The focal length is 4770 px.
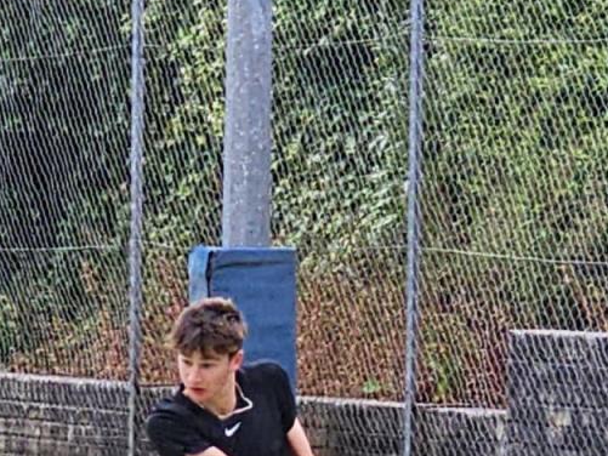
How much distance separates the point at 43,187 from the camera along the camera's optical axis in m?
24.0

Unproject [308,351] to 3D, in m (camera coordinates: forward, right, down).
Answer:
(21.17, 0.02, 0.55)

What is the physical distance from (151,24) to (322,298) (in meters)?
2.26

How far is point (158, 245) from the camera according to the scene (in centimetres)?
2249

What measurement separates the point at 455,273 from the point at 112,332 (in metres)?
3.54

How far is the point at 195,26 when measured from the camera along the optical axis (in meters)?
22.5

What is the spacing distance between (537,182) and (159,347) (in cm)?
363

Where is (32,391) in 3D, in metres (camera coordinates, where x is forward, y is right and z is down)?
(23.29, -1.33, 0.80)

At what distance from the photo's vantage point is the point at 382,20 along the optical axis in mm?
20732

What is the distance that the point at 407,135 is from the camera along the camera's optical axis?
20.3 m

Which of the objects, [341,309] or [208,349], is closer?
[208,349]

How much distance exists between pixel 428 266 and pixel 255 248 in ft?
3.14

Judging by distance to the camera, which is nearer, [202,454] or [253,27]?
[202,454]

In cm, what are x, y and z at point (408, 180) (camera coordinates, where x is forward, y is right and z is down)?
(2007, 44, -20)

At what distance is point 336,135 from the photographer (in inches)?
830

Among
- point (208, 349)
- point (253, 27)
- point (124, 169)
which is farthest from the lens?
point (124, 169)

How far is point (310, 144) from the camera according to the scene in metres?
21.3

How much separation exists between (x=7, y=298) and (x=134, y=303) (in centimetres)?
189

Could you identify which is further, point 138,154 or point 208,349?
point 138,154

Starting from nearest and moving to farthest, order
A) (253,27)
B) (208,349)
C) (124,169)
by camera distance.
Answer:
1. (208,349)
2. (253,27)
3. (124,169)

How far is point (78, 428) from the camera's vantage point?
22.8 metres

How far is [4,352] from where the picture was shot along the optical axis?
24.3 m

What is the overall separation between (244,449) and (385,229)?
22.3 ft
